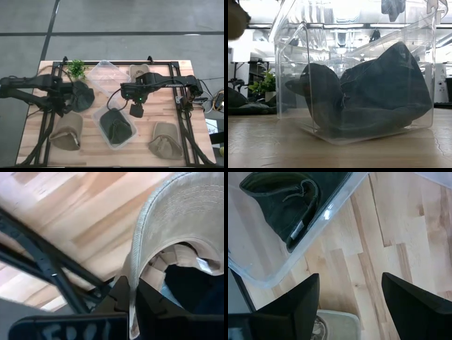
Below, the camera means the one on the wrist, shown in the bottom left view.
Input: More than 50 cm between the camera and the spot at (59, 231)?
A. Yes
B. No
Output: B
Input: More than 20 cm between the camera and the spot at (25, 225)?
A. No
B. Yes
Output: B
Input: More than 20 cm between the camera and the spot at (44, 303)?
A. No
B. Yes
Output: B
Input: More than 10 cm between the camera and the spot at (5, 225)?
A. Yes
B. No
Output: A
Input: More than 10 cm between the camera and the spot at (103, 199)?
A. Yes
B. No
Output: A
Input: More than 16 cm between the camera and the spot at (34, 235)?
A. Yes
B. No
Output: A
